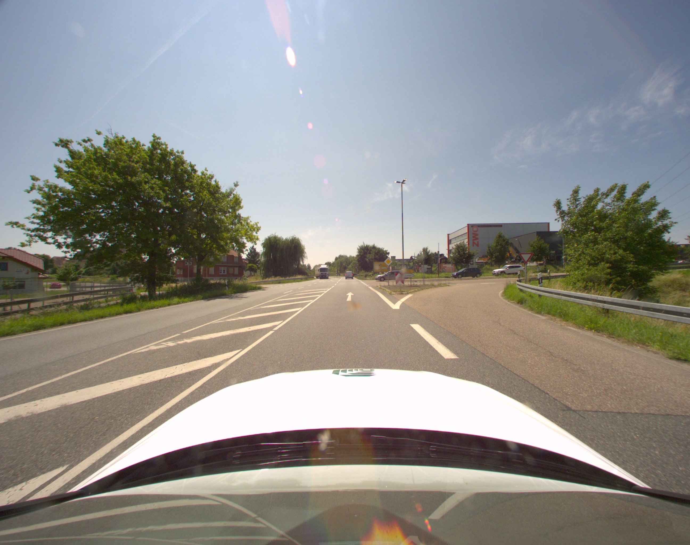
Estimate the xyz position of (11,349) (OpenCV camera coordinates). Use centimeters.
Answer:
(-780, 177, 595)

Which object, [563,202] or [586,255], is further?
[563,202]

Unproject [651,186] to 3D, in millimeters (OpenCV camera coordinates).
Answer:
(19958, -5555, 17100)

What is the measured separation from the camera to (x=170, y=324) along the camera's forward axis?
846cm

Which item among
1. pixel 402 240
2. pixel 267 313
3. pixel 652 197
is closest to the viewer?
pixel 267 313

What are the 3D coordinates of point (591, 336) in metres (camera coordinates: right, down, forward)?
(5.44, 1.45, 5.82)

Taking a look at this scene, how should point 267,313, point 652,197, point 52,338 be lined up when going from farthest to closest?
point 652,197 → point 267,313 → point 52,338

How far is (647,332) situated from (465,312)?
4.48m

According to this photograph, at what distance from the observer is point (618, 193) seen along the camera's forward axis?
18542 millimetres

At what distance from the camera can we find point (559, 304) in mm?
7954

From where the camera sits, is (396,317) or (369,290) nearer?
(396,317)

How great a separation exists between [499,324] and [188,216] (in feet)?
68.1

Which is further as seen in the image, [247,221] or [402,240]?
[402,240]

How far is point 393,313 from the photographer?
9.43m

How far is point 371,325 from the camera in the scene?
24.5ft

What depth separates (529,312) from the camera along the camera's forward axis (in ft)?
30.3

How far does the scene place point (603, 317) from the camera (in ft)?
20.5

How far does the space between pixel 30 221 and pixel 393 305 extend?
2342 centimetres

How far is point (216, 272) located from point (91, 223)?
57.4 m

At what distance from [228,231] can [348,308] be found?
15893 millimetres

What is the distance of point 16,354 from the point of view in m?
5.51

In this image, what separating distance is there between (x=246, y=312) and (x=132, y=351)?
17.4 ft

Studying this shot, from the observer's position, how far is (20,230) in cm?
1577
